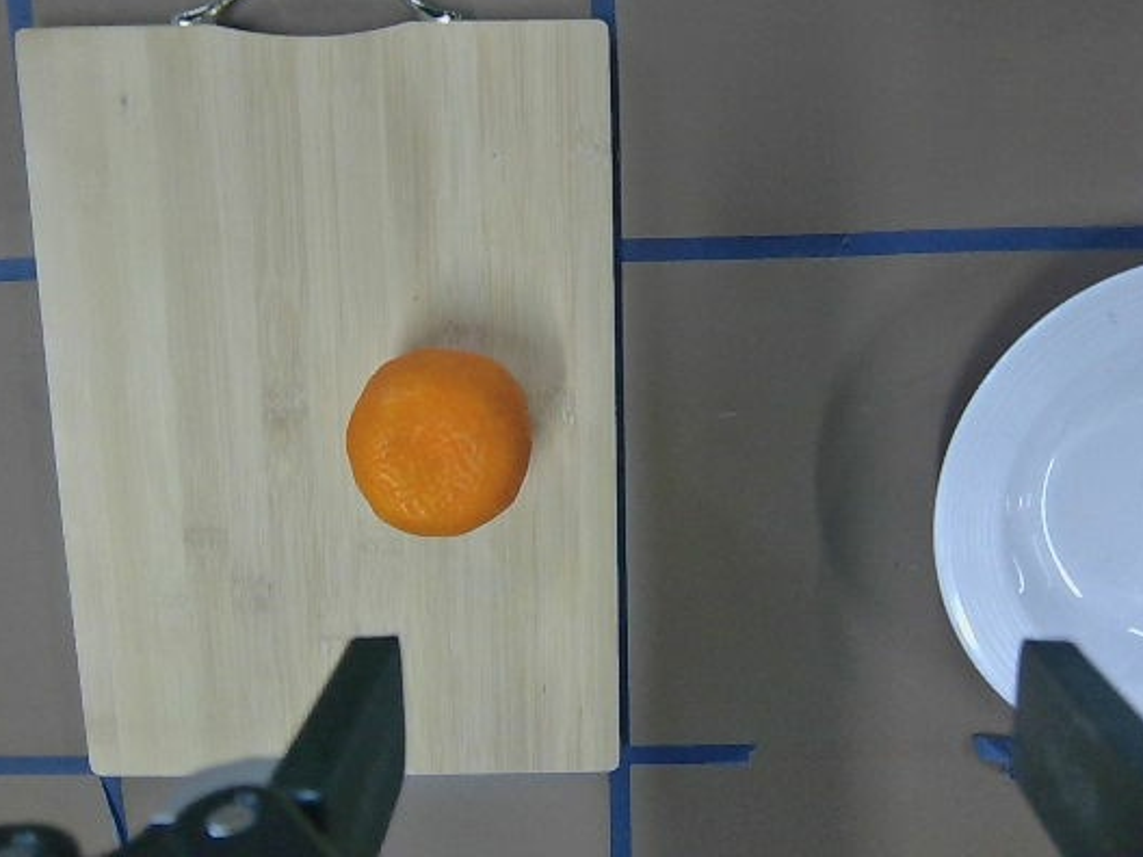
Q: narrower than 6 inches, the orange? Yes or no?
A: yes
